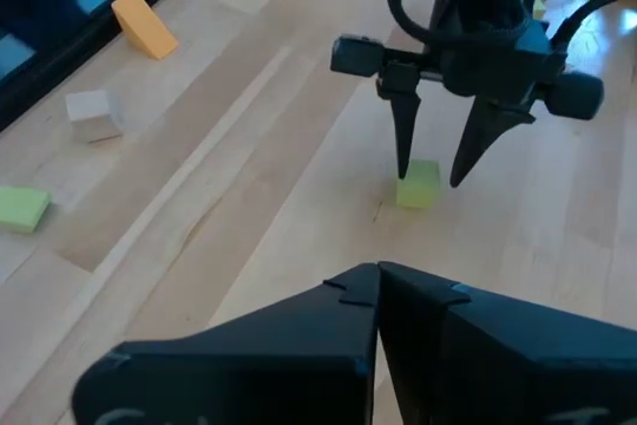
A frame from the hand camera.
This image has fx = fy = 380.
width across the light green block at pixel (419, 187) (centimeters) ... 3.8
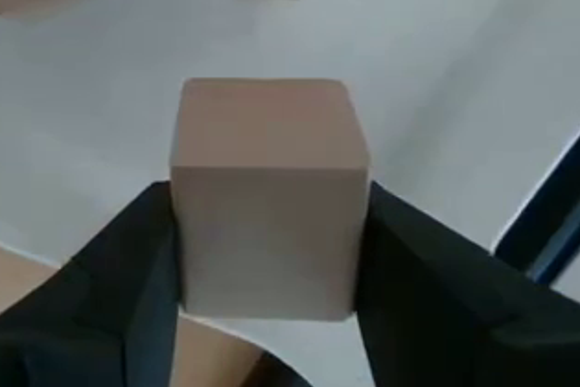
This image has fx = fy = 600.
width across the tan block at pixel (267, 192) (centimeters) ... 2.9
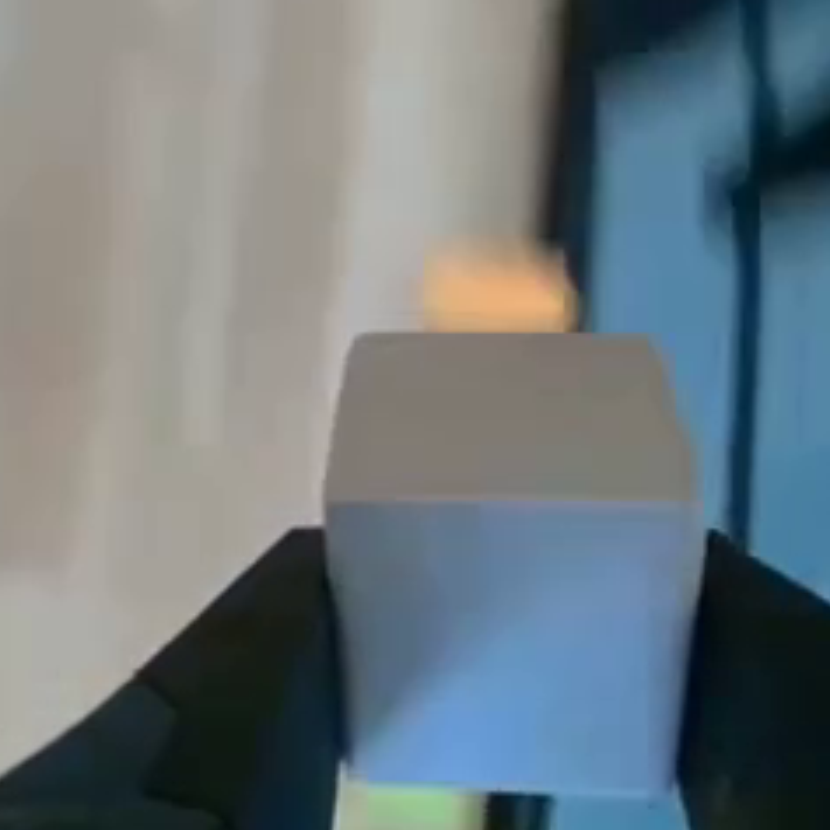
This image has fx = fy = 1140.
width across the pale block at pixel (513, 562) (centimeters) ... 3.0
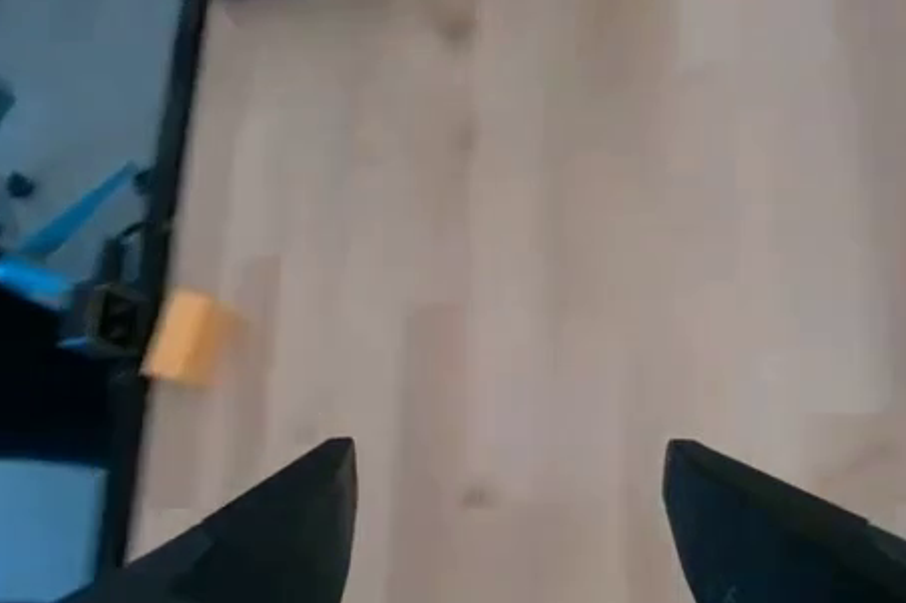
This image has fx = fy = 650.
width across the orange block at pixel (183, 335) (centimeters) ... 4.8
